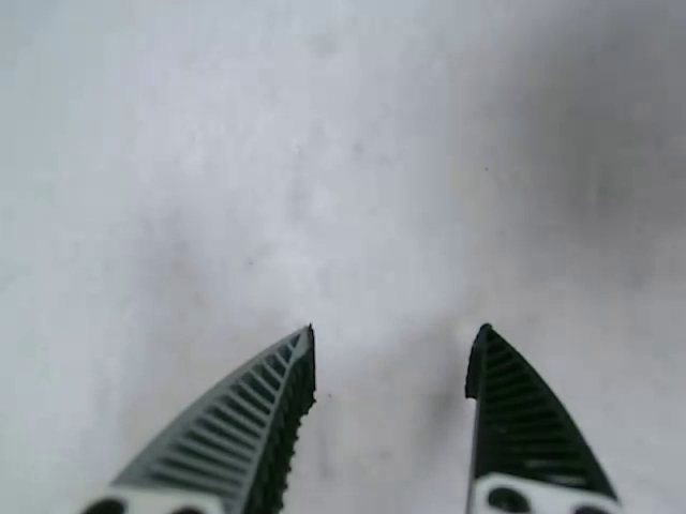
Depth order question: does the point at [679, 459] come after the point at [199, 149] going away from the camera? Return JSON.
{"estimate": false}
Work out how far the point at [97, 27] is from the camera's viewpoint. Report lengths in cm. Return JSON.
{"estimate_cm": 22.0}
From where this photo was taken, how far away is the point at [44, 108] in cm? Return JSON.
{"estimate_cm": 22.3}
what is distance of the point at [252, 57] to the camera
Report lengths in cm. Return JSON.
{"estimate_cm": 18.6}
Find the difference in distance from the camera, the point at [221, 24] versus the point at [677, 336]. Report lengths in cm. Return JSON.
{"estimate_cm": 7.2}
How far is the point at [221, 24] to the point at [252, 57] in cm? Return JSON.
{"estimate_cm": 2.3}
